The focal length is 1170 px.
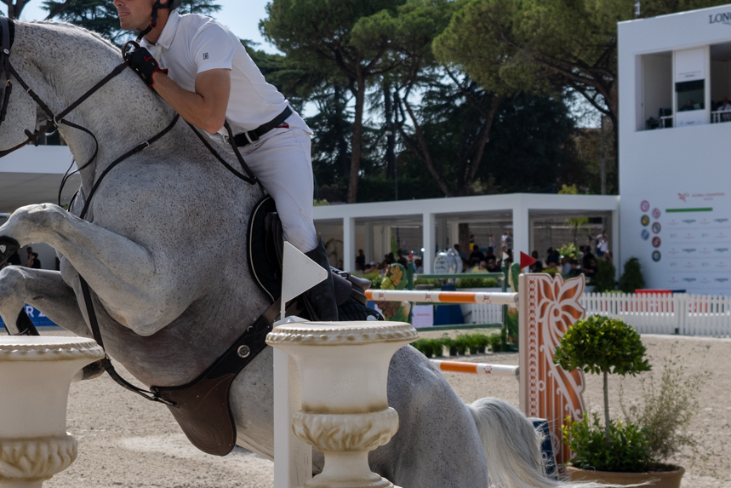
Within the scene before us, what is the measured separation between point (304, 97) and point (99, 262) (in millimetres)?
46849

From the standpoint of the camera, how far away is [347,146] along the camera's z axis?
166 feet

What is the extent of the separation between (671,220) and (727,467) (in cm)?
2004

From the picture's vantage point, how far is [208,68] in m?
2.97

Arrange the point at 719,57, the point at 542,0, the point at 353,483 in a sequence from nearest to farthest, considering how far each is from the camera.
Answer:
the point at 353,483
the point at 719,57
the point at 542,0

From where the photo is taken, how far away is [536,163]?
4983cm

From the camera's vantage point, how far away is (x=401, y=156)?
5177 centimetres

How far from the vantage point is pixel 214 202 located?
10.1ft

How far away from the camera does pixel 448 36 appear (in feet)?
126

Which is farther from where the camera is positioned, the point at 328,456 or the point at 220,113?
the point at 220,113

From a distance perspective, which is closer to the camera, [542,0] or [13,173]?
[13,173]

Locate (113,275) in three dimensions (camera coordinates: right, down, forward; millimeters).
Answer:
(-621, 77, 2833)

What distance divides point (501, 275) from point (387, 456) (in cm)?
2133

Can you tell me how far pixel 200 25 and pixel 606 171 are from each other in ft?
137

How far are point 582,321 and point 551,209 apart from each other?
70.2 ft

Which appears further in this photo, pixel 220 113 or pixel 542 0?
pixel 542 0

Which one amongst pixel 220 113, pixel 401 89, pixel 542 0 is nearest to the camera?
pixel 220 113

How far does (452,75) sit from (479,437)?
1807 inches

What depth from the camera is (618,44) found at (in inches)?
1189

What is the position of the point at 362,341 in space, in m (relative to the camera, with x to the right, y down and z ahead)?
(-0.01, 0.14, 1.62)

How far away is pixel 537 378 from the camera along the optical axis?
26.7 ft

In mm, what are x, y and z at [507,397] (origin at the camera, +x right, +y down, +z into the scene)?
(1469, 1613, 12506)

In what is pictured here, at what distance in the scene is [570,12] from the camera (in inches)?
1405
